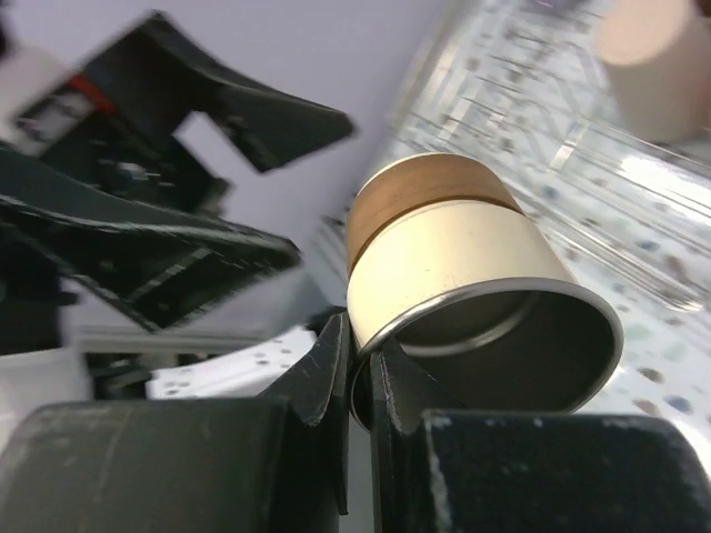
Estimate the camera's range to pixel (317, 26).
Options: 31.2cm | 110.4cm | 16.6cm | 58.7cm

58.7cm

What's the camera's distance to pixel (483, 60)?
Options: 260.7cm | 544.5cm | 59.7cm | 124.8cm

59.7cm

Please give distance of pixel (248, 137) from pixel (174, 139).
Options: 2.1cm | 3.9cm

3.9cm

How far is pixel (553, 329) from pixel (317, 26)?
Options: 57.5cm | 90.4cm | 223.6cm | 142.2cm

57.5cm

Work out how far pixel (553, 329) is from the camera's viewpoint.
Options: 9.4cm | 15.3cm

15.3cm

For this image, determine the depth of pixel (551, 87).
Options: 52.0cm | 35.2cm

52.0cm

